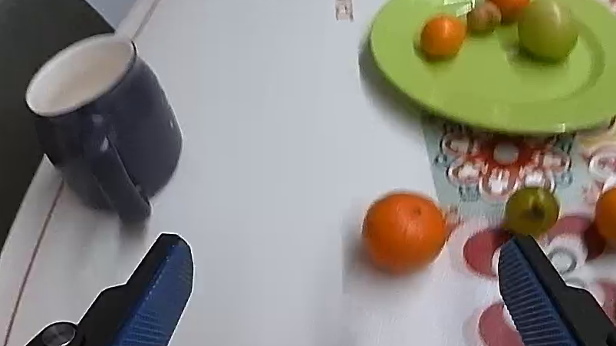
Find the true width of the large orange at pixel (403, 226). Report lengths in mm. 41
What's the range from the camera to the green plate in mm? 328
From the camera, how far is the large orange at pixel (403, 226) in mm? 214
